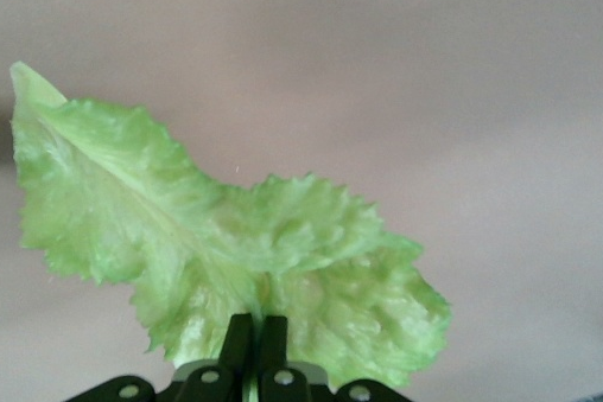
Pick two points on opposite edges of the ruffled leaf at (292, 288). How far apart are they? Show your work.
Physical size: about 15.3 cm
Edge pixels: (17, 182), (443, 347)
Apparent size = sqrt((443 - 17)^2 + (347 - 182)^2) = 457 px
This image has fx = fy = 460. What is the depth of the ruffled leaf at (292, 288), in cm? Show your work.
Depth = focal length * physical size / apparent size = 460 * 15.3 / 457 = 15.4 cm
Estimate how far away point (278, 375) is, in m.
0.117
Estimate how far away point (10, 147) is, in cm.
29.5
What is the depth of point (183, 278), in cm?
15.5
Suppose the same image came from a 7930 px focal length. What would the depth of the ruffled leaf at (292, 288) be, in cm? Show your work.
Depth = focal length * physical size / apparent size = 7930 * 15.3 / 457 = 265.5 cm
